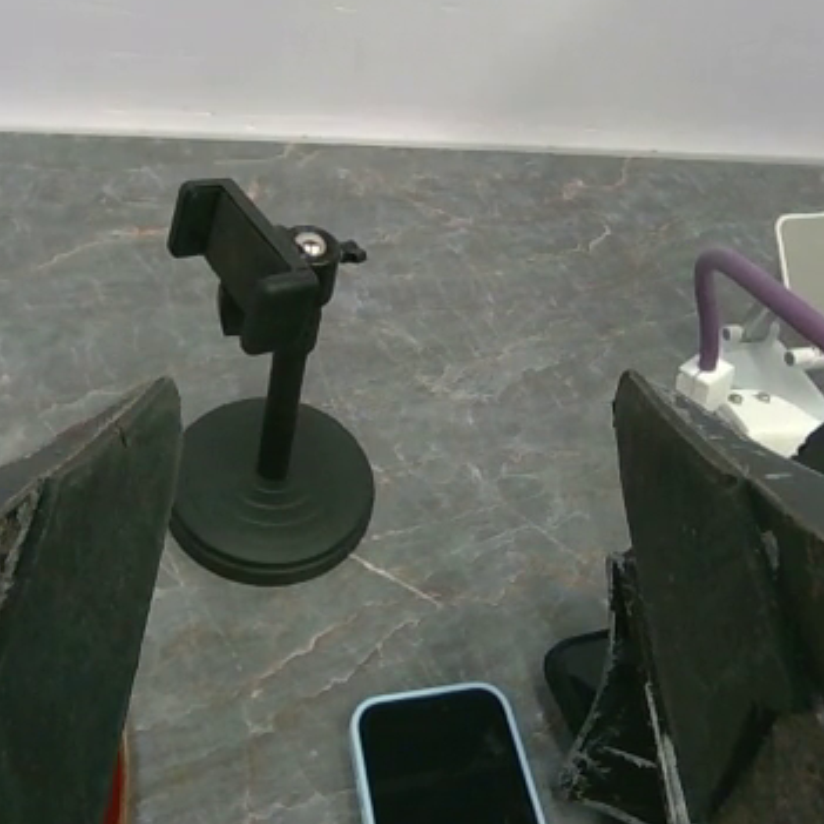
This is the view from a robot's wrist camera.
Quick one: is the phone at (437, 757) leftward of the tool tip? (yes/no)

No

quick check: the black round-based stand at (257, 529) left or right of the tool tip

left

How far ahead, along the approach direction, is the black round-based stand at (257, 529) from the gripper fingers? Measure in inches.

4.6

how far do the fingers have to go forward to get to the phone at (437, 757)
Measure in inches.

0.6

